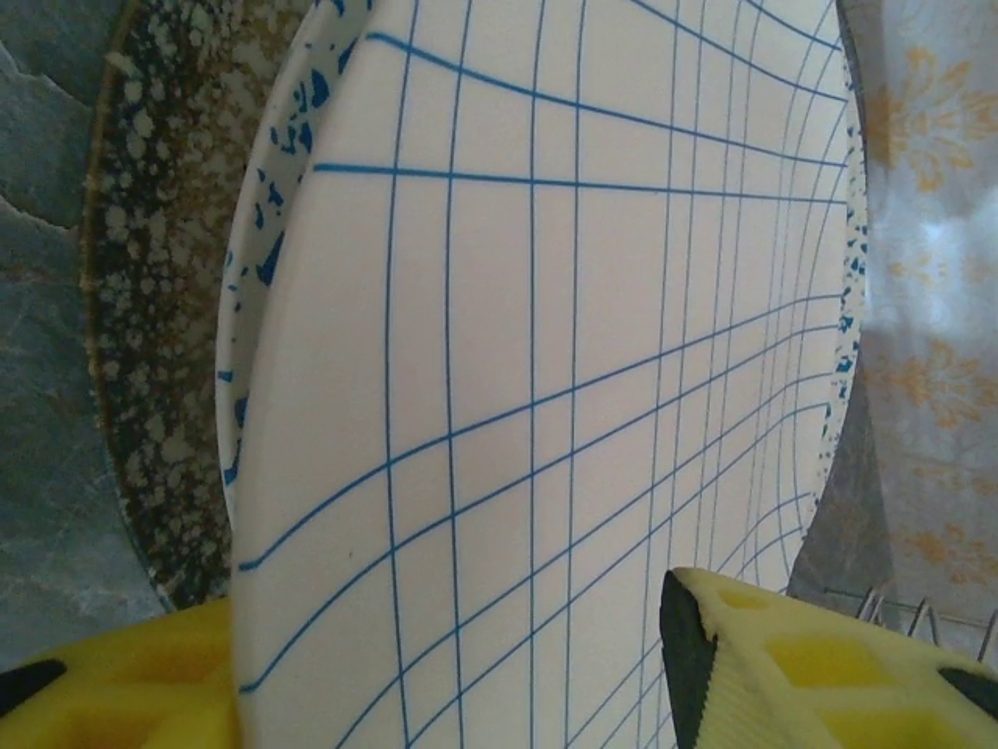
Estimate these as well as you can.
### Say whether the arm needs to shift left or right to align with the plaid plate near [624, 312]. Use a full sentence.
The plaid plate near [624, 312] lies to the gripper's right.

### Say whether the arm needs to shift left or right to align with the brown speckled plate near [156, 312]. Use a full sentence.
The brown speckled plate near [156, 312] lies to the gripper's left.

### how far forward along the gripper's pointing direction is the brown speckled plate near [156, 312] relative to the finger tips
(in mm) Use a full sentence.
The forward offset of the brown speckled plate near [156, 312] from the gripper's fingertips along the approach axis is 23 mm.

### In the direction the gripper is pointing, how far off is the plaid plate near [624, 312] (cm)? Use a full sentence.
For the fingertips to be even with the plaid plate near [624, 312], the arm must advance 7.9 cm.

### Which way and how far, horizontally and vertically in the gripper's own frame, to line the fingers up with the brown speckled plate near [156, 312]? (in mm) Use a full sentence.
The alignment correction needed for the brown speckled plate near [156, 312] in the gripper's own frame is 55 mm to the left and 38 mm up.

